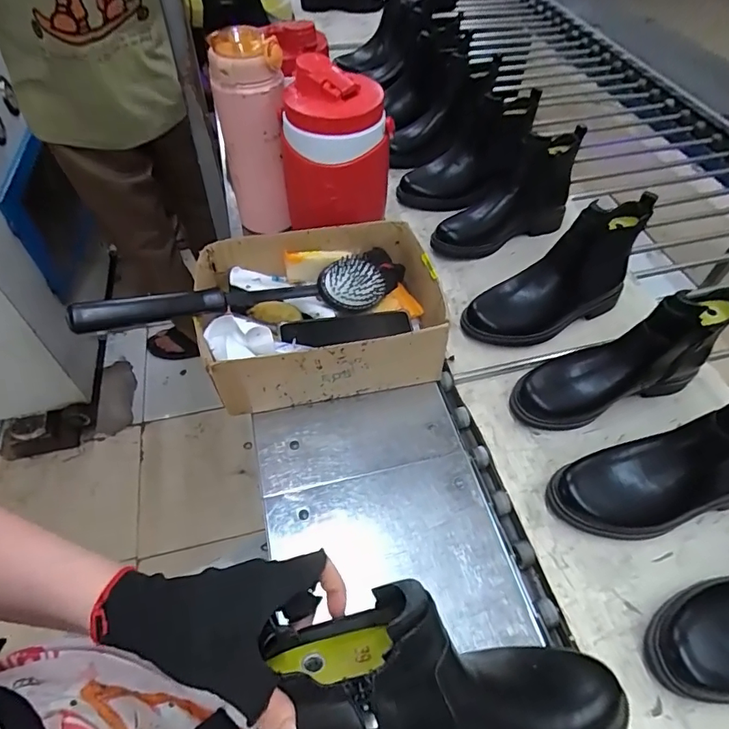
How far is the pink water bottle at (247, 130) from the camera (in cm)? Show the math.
Endpoints: (242, 25), (261, 234)
True span: about 30.0 cm
Apparent span = sqrt((261 - 242)^2 + (234 - 25)^2) = 210 px
Focal length: about 480 px
Distance from the camera = focal length * true span / apparent span = 480 * 30.0 / 210 = 68.6 cm
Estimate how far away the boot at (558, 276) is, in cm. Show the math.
Endpoints: (478, 341), (657, 196)
True span: about 31.2 cm
Apparent span = sqrt((657 - 478)^2 + (341 - 196)^2) = 230 px
Distance from the camera = focal length * true span / apparent span = 480 * 31.2 / 230 = 65.1 cm
